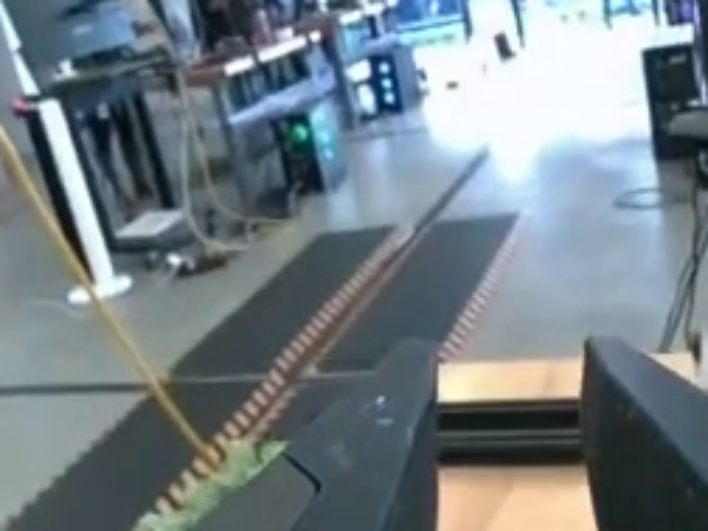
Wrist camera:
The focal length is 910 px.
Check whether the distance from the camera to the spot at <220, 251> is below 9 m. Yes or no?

Yes

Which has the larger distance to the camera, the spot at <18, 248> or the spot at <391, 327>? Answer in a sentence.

Of the spot at <18, 248> and the spot at <391, 327>, the more remote from the camera is the spot at <18, 248>.

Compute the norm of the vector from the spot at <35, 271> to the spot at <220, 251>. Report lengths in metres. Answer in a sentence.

Going straight from the spot at <35, 271> to the spot at <220, 251> covers 1.04 m.

